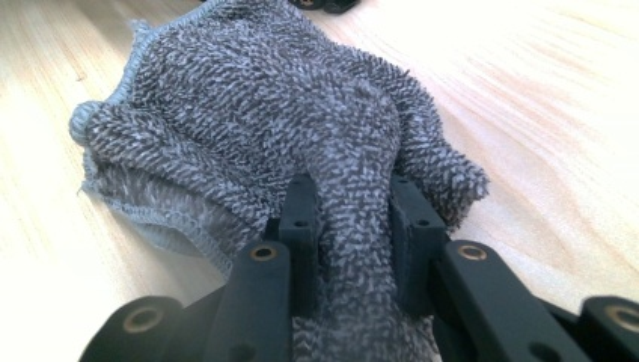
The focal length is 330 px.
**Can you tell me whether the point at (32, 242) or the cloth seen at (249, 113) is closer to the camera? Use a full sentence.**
Between the point at (32, 242) and the cloth seen at (249, 113), the one that comes first in depth is the cloth seen at (249, 113).

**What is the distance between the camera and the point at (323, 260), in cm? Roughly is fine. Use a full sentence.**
The distance from the camera to the point at (323, 260) is 8 cm.

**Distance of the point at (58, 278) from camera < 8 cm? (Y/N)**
N

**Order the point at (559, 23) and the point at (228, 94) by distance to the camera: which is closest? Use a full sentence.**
Weighing the point at (559, 23) against the point at (228, 94) for camera distance, the nearer is the point at (228, 94).

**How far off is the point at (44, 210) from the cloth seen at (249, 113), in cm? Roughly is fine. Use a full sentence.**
The point at (44, 210) lies at a distance from the cloth seen at (249, 113) of about 10 cm.

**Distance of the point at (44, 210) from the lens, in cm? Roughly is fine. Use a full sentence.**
The distance from the camera to the point at (44, 210) is 13 cm.

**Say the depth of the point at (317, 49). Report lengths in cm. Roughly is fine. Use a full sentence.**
The distance between the camera and the point at (317, 49) comes out to 11 cm.

